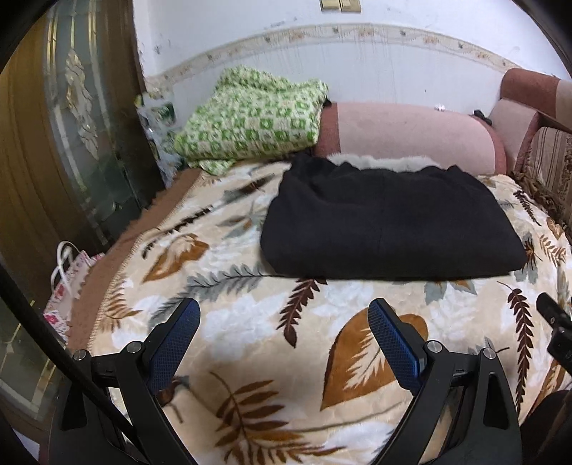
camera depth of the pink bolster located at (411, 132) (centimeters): 58
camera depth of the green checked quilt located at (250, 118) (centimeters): 61
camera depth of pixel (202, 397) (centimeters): 20
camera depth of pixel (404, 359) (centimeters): 7
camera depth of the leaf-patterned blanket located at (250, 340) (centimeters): 25
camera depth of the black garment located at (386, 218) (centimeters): 28
